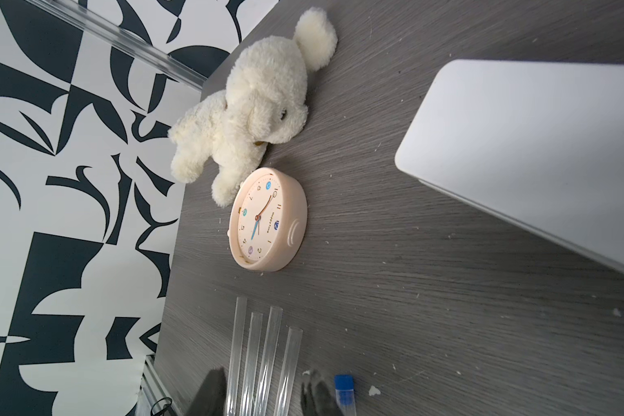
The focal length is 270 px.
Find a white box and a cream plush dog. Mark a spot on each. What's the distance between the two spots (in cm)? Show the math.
White box: at (531, 149), depth: about 13.1 cm
Cream plush dog: at (251, 106), depth: about 30.0 cm
Offset across the image: about 17.2 cm
Depth offset = 30.0 - 13.1 = 16.9 cm
Distance = sqrt(offset across the image^2 + depth offset^2) = sqrt(17.2^2 + 16.9^2) = 24.1 cm
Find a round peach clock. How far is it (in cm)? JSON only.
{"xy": [268, 219], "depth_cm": 33.2}
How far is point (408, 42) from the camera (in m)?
0.26
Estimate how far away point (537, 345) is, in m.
0.16
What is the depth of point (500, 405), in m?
0.17
